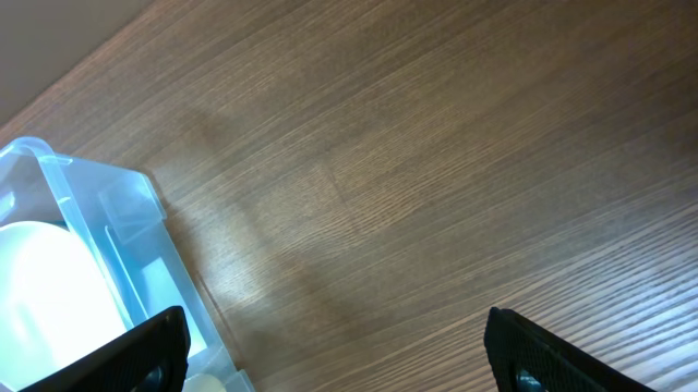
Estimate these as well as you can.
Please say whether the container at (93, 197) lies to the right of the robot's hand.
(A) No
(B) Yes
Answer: (A) No
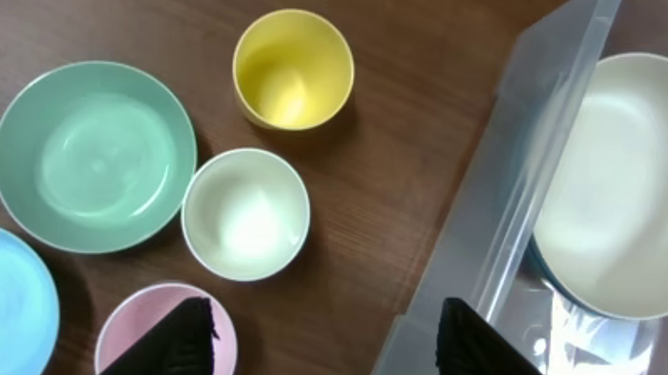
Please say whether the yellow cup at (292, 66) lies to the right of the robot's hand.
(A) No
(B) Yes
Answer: (A) No
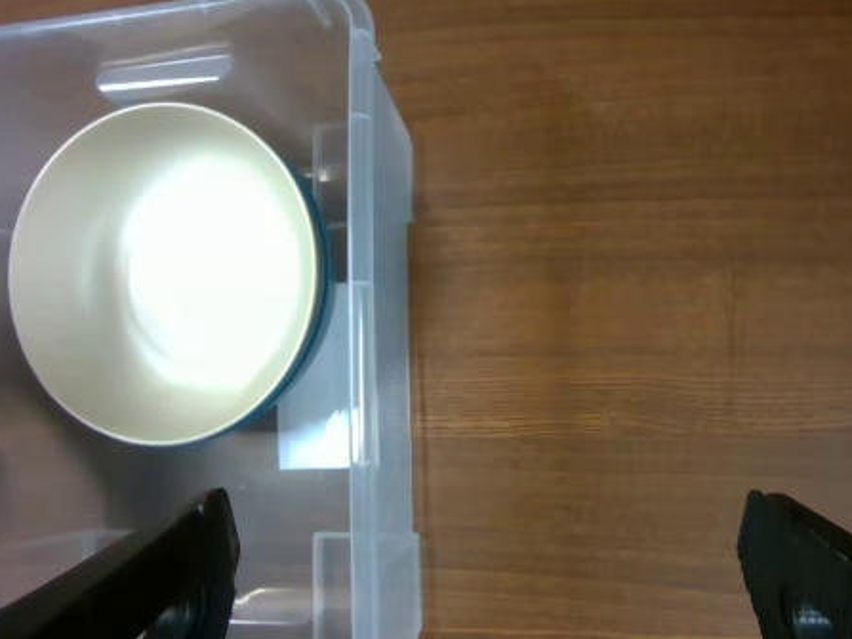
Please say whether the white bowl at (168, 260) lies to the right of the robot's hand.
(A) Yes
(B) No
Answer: (B) No
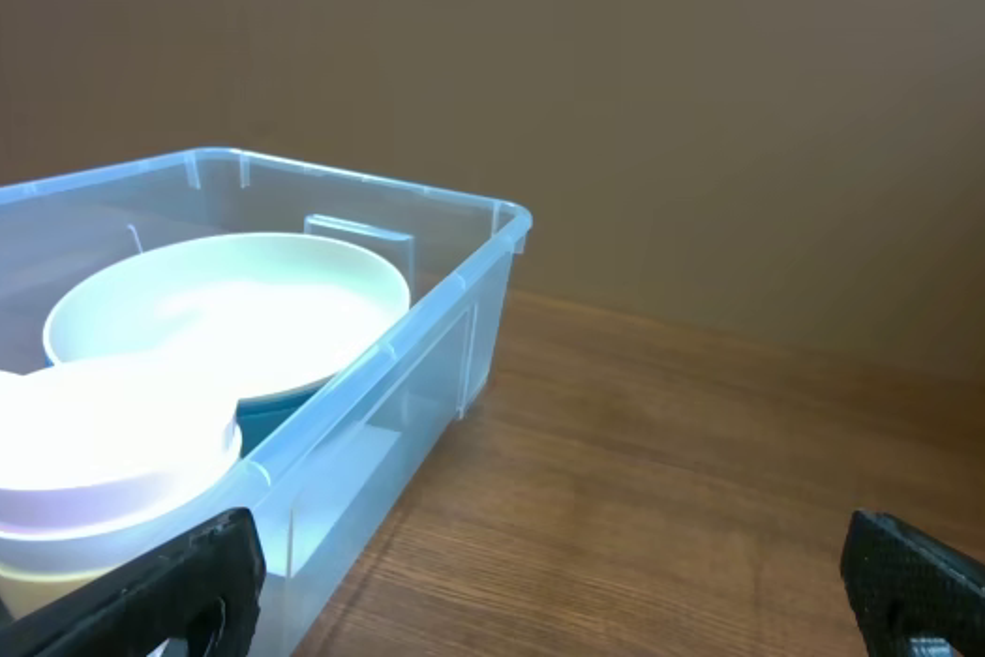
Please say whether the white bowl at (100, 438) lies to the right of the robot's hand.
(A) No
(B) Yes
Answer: (A) No
